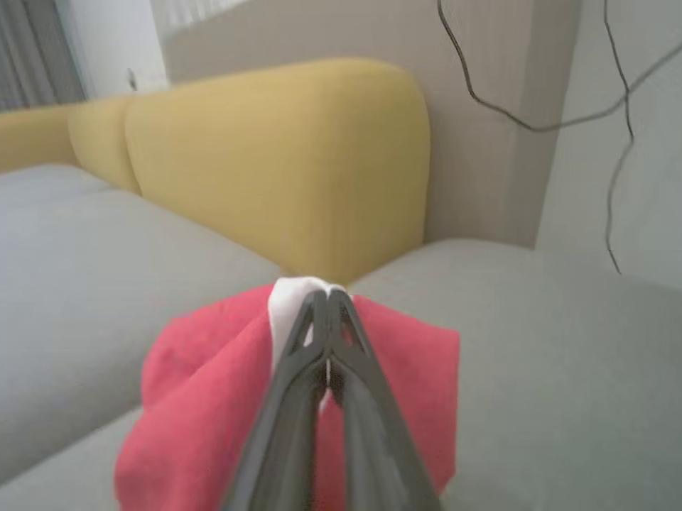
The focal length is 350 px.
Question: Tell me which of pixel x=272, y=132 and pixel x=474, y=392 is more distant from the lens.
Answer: It would be pixel x=272, y=132.

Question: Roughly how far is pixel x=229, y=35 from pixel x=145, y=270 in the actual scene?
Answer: Roughly 32.6 in.

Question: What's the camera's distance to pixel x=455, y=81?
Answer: Close to 24.3 in.

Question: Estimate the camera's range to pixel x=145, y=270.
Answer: About 23.4 in from the camera.

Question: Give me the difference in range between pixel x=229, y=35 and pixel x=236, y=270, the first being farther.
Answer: Pixel x=229, y=35 is farther by 16.5 in.

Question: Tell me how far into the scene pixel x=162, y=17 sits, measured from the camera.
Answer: Roughly 52.1 in.

